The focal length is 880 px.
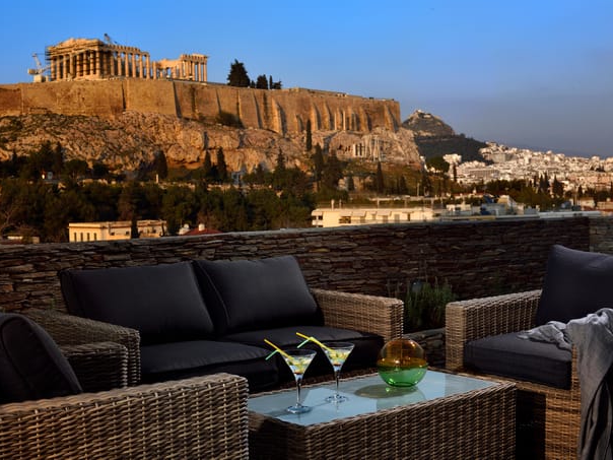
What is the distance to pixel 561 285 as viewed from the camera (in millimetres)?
3915

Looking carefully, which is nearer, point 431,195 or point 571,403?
point 571,403

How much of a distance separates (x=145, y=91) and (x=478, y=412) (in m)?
49.9

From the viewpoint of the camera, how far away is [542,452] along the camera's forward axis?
3258mm

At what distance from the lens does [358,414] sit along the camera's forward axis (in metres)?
2.68

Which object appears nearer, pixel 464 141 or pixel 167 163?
pixel 464 141

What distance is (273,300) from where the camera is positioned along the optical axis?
4090 millimetres

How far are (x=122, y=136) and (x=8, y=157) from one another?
2493 centimetres

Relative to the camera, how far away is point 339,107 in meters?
59.7

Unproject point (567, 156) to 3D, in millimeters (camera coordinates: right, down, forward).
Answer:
(3453, -966, 11594)

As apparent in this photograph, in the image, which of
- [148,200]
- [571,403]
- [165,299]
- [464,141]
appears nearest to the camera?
[571,403]

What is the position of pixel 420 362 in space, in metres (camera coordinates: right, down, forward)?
(0.39, 0.45, 3.00)

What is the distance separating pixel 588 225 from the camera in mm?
7069

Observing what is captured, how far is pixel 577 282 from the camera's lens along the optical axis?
3.87 m

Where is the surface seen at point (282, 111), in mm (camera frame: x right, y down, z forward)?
(-1522, -7578, 56035)

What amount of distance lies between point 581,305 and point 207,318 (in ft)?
5.36

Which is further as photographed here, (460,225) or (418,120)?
(418,120)

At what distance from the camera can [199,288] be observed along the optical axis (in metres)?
3.98

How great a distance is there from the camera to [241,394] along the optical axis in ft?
7.37

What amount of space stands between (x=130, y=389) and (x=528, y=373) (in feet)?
5.90

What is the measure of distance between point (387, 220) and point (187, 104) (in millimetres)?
46921

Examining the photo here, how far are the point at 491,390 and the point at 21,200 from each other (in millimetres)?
6701

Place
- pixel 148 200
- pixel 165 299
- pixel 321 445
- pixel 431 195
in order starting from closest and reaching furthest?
pixel 321 445, pixel 165 299, pixel 148 200, pixel 431 195
